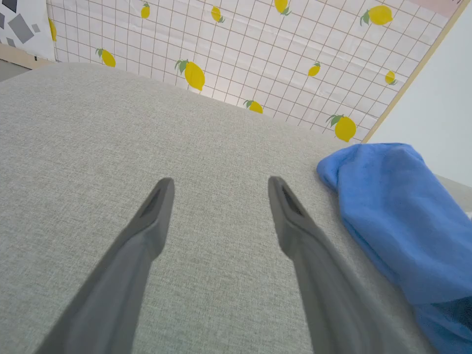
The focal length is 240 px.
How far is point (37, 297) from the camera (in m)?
0.13
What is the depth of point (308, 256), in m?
0.07
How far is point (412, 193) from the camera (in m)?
0.20
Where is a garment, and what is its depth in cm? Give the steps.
Position in the image: (420, 239)
Edge pixels: (390, 281), (470, 221)
Apparent span = √((470 - 390)² + (281 - 221)²) = 100 px
Actual span ≈ 7.4 cm
Depth = focal length · actual span / apparent span = 240 · 7.4 / 100 = 17.8 cm
